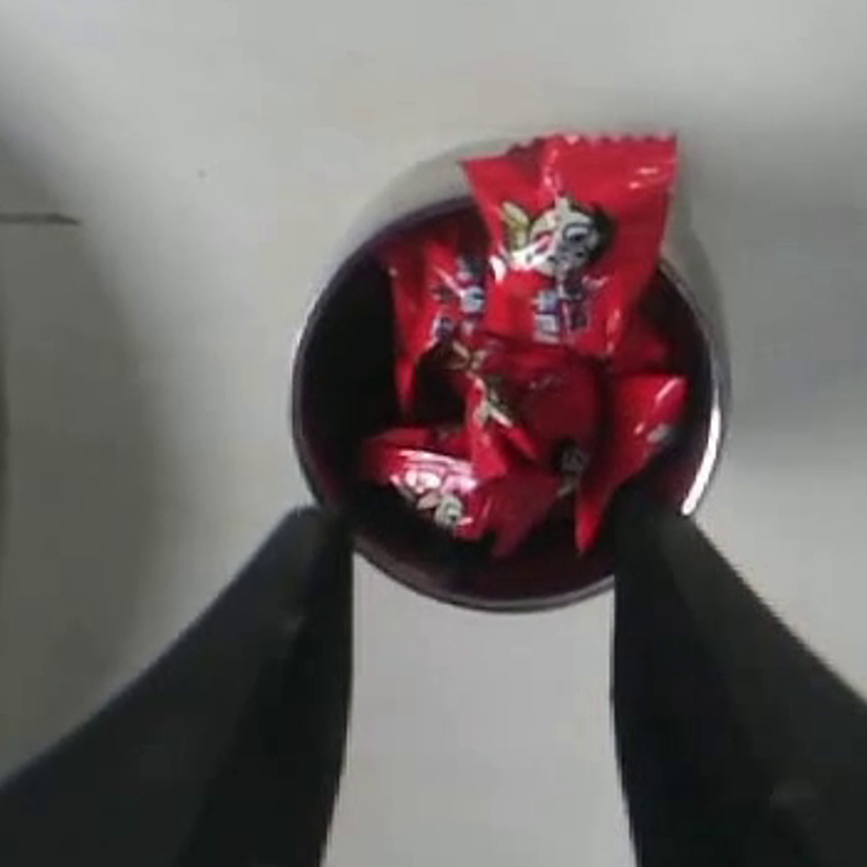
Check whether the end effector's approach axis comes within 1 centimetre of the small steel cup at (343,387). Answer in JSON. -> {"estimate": false}
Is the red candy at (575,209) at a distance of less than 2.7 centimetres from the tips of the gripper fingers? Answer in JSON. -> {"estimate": false}
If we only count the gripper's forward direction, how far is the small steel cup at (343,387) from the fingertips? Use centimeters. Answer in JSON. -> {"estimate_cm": 7}
